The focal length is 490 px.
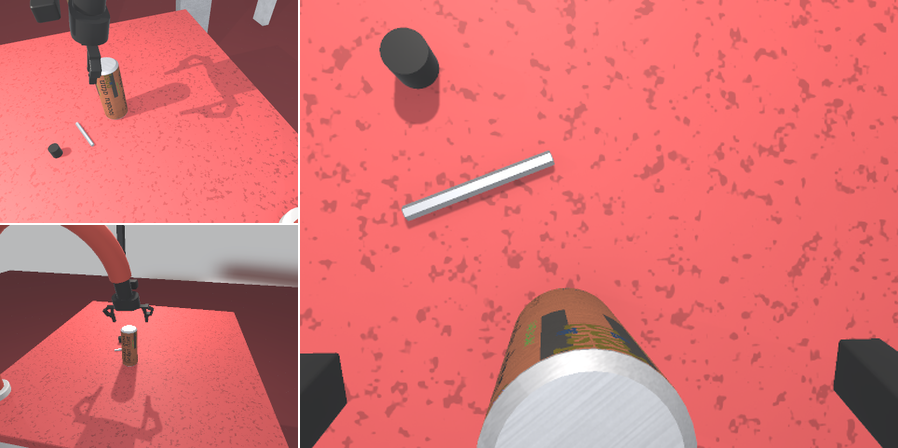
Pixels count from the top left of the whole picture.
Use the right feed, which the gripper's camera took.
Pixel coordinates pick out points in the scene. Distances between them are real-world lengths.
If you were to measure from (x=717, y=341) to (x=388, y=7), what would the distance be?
0.235 m

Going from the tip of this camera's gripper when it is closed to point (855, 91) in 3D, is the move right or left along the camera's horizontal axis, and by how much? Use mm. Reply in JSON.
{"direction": "right", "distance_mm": 141}

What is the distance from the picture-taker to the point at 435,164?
23.8cm

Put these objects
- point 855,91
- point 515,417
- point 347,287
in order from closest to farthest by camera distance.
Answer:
point 515,417, point 347,287, point 855,91

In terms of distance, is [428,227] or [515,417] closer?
[515,417]

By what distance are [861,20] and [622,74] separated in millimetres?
136

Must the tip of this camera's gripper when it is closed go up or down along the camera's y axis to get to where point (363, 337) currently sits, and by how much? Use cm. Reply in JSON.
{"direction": "down", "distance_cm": 2.5}

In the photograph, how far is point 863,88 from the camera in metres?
0.264

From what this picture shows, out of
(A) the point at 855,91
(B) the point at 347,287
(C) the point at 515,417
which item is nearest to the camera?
(C) the point at 515,417

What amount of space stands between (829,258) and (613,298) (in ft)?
0.390

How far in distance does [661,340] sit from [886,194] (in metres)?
0.147

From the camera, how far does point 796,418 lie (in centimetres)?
25.7

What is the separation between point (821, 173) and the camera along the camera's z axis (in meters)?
0.261

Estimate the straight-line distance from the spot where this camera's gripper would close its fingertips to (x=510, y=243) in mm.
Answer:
151

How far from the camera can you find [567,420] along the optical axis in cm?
11.0

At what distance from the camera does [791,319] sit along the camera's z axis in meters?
0.257

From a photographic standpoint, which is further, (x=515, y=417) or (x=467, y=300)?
(x=467, y=300)

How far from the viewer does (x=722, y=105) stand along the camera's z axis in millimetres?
255

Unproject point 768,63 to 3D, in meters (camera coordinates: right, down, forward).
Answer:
(0.090, -0.085, 0.258)

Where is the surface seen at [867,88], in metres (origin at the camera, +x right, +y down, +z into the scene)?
(0.146, -0.074, 0.264)

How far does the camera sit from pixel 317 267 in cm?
23.1

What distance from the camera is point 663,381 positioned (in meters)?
0.117

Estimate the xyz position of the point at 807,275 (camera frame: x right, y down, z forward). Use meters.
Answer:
(0.111, 0.028, 0.259)

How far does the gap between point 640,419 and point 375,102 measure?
0.200 meters

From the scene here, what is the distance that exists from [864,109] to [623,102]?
0.434ft

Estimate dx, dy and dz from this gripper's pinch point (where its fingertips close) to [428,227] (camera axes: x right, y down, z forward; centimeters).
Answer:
(-8.2, -2.8, 13.9)
